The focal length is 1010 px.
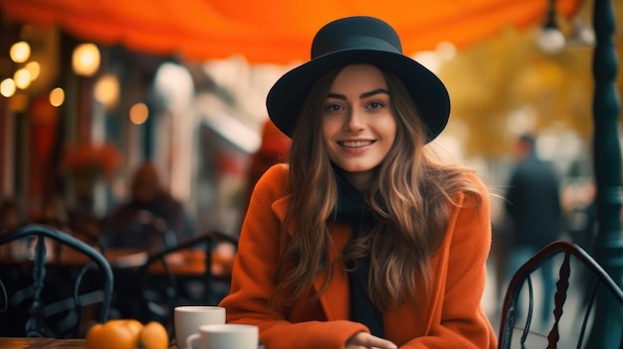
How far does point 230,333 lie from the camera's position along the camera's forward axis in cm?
236

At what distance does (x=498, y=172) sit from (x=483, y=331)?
46.7 meters

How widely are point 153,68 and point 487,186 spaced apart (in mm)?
16949

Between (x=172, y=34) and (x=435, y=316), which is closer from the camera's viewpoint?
(x=435, y=316)

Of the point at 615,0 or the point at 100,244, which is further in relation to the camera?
the point at 615,0

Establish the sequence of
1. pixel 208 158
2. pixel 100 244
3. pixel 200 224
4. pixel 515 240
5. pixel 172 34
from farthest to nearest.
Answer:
pixel 208 158, pixel 200 224, pixel 515 240, pixel 172 34, pixel 100 244

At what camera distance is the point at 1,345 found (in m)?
3.00

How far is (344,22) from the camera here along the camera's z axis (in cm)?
319

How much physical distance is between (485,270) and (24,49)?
7518mm

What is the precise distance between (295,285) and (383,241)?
0.30m

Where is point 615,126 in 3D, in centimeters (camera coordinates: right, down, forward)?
(175, -27, 581)

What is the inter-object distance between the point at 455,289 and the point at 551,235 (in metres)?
9.33

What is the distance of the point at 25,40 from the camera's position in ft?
34.6

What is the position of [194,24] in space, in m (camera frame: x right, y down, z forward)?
(-1.00, -1.28, 8.59)

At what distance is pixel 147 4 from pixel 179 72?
3.71 metres

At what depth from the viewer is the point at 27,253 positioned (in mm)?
6801

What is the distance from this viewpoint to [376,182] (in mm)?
3143

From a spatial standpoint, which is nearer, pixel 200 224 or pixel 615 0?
pixel 615 0

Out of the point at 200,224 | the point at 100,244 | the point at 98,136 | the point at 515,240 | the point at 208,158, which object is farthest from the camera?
the point at 208,158

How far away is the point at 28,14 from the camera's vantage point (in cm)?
777

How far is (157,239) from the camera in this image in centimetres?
838

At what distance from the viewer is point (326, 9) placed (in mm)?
7711

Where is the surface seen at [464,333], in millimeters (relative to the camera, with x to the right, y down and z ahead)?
(448, 467, 2961)
